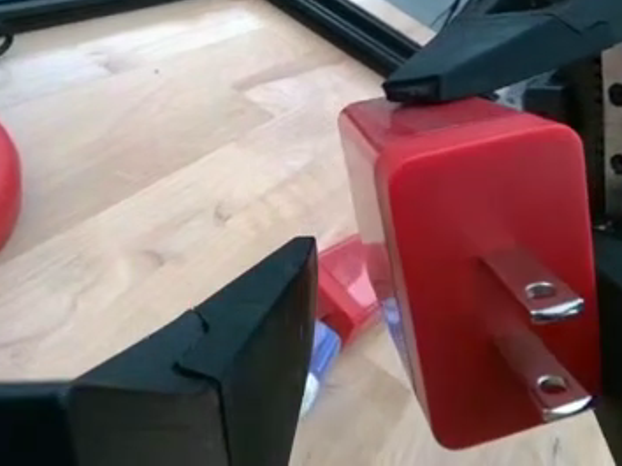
From where the picture was taken, the red plug block seen at [480, 275] is about 8.0 centimetres away.
Centering the tool tip on the red plug block seen at [480, 275] calls for a sideways translation of 0.4 centimetres to the right.
